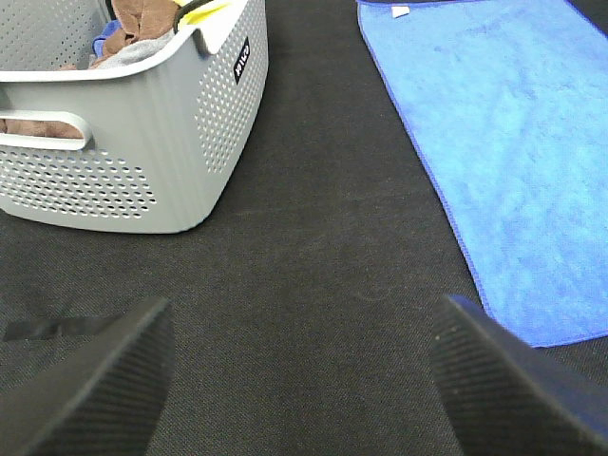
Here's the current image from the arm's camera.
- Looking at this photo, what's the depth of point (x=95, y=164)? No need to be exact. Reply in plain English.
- The scene depth at point (x=95, y=164) is 37 cm.
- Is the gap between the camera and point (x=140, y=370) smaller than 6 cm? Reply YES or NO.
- NO
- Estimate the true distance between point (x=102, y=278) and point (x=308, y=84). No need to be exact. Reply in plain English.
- The Euclidean distance from point (x=102, y=278) to point (x=308, y=84) measures 34 cm.
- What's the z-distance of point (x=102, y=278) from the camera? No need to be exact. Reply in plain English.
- Along the camera's viewing axis, point (x=102, y=278) is 42 cm out.
